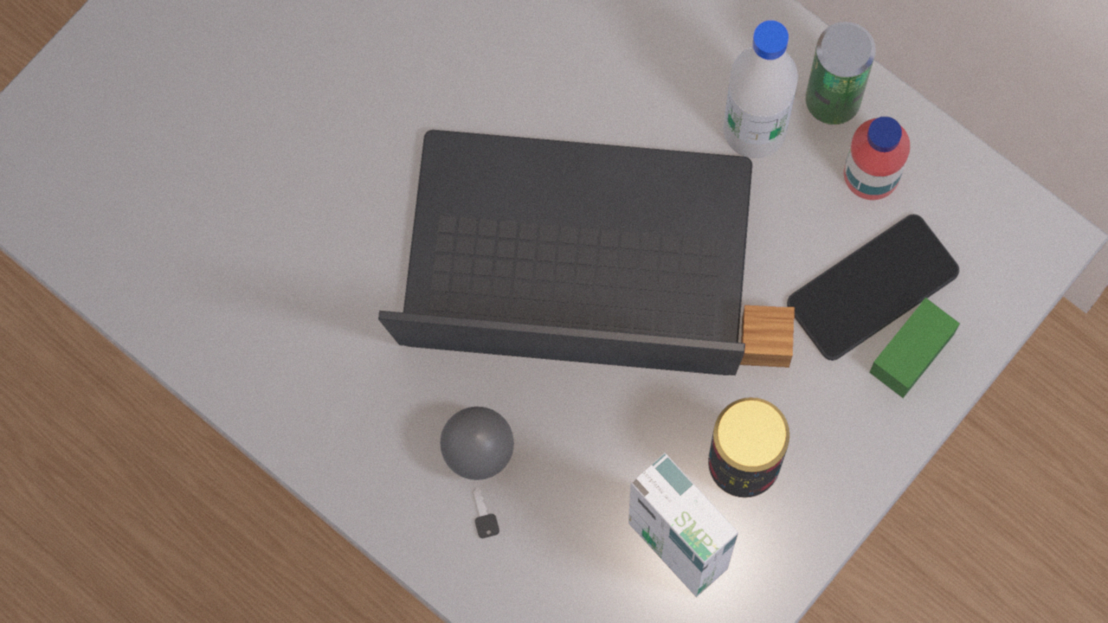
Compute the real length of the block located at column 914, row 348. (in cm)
8 cm

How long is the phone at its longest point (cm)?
15 cm

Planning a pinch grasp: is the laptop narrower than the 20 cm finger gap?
no

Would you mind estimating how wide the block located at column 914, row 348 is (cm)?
4 cm

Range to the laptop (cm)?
232 cm

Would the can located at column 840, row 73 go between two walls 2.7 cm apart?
no

